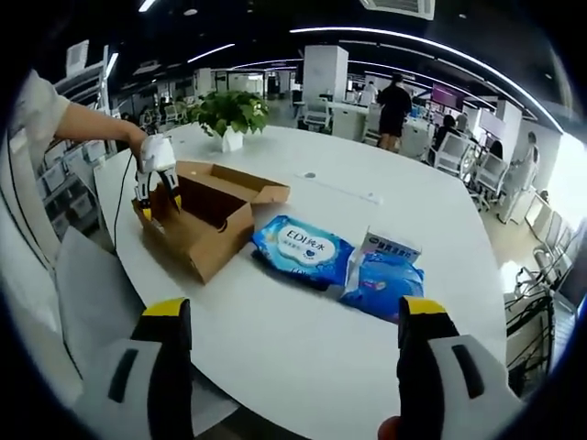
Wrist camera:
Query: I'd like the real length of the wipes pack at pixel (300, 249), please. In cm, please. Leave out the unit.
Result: 17.4
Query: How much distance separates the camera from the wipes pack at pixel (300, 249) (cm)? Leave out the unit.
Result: 33.8
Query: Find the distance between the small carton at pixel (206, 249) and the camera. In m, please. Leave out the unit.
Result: 0.286
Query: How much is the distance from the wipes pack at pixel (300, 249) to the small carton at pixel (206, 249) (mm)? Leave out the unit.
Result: 161
